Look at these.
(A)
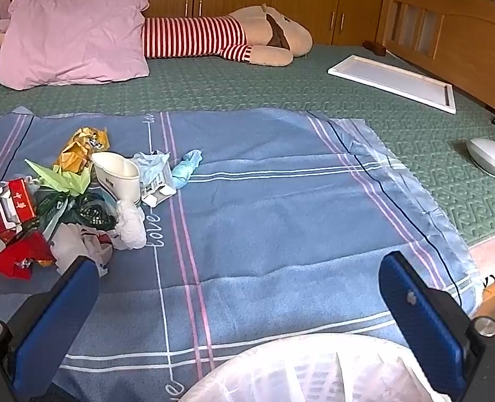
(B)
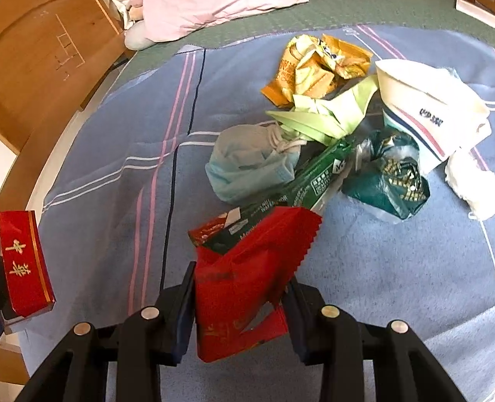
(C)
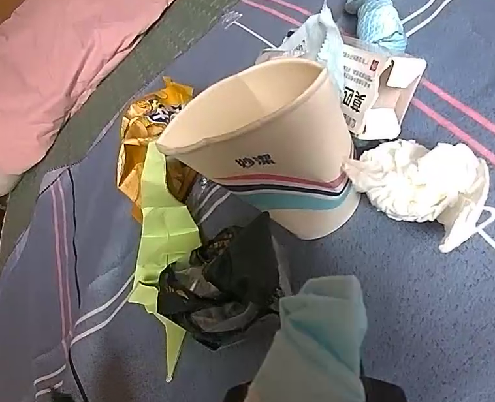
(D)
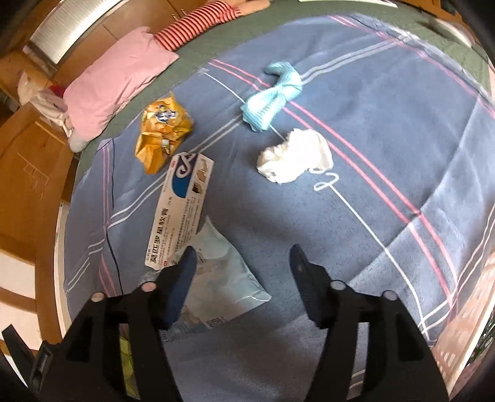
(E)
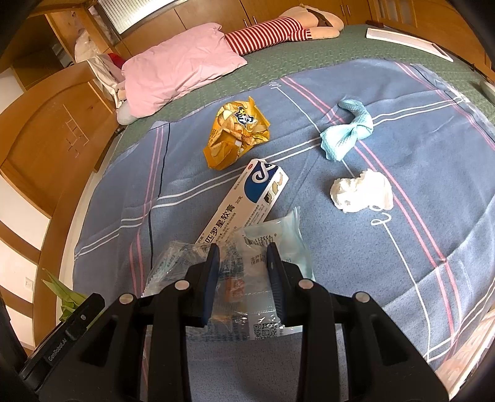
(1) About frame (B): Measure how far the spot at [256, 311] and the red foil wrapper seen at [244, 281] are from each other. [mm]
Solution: roughly 15 mm
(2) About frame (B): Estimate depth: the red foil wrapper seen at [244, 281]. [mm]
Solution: About 90 mm.
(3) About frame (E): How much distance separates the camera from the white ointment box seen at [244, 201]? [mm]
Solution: Close to 205 mm.
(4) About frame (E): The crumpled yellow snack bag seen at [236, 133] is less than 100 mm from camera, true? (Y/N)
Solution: N
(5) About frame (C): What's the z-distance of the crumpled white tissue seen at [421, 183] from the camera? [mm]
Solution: It's about 155 mm away.
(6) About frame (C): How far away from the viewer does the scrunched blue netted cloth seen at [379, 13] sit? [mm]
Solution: I'd say 223 mm.
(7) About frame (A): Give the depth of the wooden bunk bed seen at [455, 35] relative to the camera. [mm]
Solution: Maybe 1168 mm.
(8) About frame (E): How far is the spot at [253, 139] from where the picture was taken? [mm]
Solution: I'd say 237 mm.
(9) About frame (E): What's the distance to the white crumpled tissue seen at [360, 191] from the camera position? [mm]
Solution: I'd estimate 157 mm.
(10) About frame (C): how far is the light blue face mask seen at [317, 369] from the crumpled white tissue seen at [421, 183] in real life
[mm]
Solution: Around 101 mm.
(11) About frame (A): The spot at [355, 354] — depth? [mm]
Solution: Looks like 295 mm.
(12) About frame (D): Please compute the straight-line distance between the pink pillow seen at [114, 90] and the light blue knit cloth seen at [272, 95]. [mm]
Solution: Approximately 630 mm.
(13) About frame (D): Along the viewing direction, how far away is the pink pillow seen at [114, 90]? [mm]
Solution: Around 471 mm.
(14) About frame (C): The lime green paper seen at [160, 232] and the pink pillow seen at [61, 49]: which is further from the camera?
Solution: The pink pillow, I'd say.
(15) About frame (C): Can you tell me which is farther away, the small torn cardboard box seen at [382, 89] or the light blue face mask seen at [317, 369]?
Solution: The small torn cardboard box is the more distant one.
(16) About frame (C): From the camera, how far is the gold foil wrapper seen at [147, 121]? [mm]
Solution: About 283 mm from the camera.
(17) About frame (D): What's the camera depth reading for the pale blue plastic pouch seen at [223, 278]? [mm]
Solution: The pale blue plastic pouch seen at [223, 278] sits about 148 mm away.
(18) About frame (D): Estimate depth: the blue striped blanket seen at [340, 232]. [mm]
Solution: Somewhere near 135 mm.
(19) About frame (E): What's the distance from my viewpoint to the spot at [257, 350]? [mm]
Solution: That's 132 mm.
